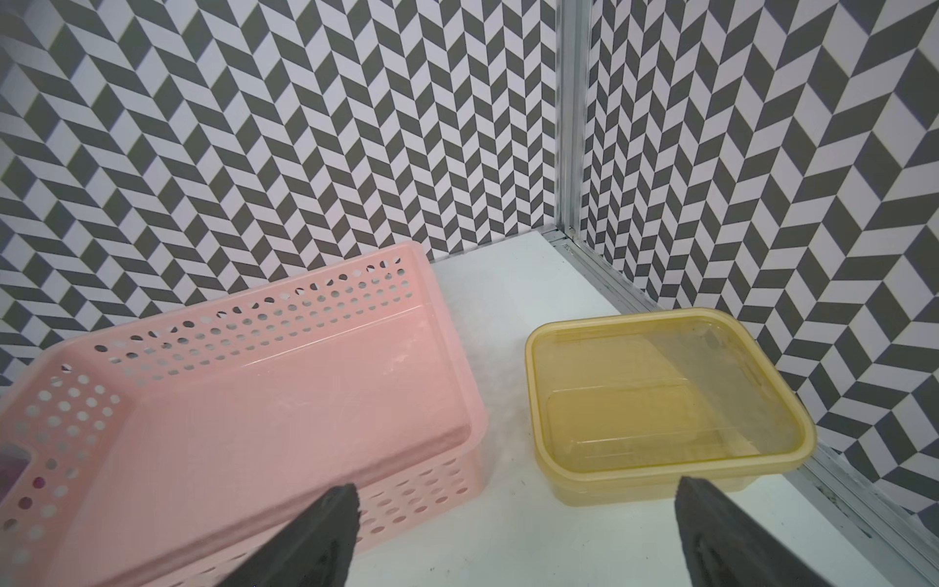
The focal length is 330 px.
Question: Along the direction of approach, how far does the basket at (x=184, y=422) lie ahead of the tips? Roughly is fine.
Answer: The basket at (x=184, y=422) is 0.17 metres ahead.

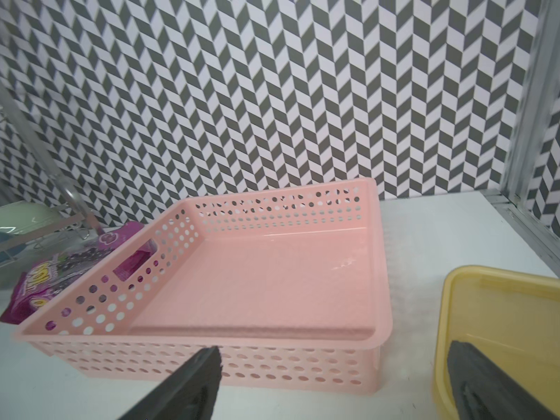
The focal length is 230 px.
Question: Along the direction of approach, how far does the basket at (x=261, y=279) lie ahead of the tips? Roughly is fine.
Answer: The basket at (x=261, y=279) is 0.19 metres ahead.

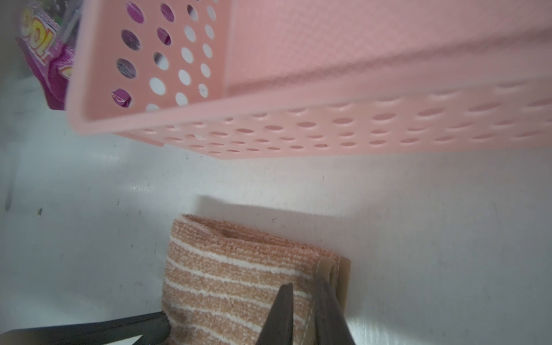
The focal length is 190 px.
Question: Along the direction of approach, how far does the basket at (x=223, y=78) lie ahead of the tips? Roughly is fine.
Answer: The basket at (x=223, y=78) is 0.12 metres ahead.

